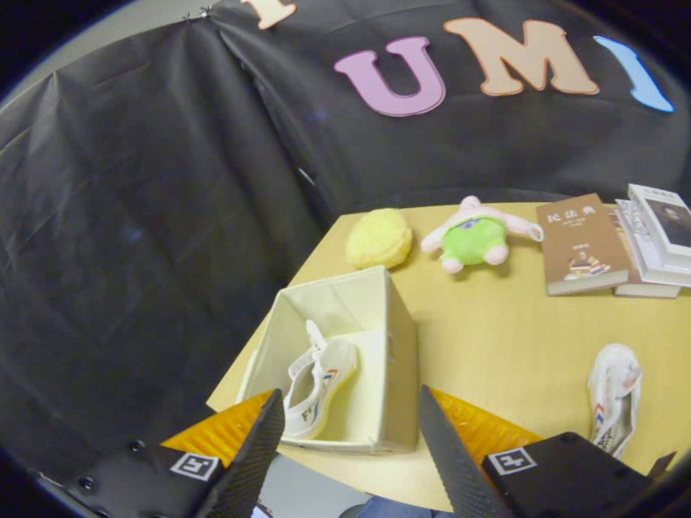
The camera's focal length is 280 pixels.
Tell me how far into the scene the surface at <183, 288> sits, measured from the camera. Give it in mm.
684 millimetres
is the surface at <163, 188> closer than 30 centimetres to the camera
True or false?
false
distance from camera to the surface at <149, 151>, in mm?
609 millimetres
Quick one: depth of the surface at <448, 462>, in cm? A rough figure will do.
8 centimetres
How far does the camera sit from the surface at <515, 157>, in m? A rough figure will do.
0.71 metres
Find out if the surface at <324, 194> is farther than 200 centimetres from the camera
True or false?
false
